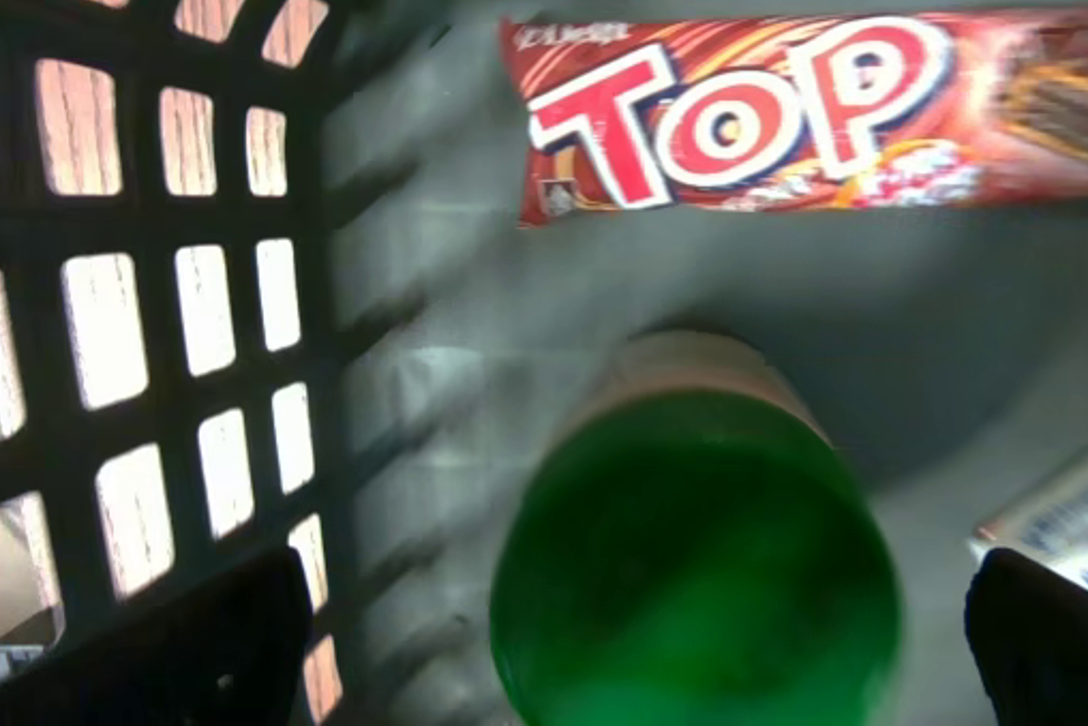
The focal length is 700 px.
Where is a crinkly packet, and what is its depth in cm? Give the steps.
Position in the image: (966, 108)
Edge pixels: (904, 16), (918, 204)
Apparent size = √((918 - 904)² + (204 - 16)²) = 189 px
Real size ≈ 4.1 cm
Depth = focal length · real size / apparent size = 700 · 4.1 / 189 = 15.2 cm
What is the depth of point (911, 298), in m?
0.18
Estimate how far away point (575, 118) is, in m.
0.15
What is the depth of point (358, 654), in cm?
19.5
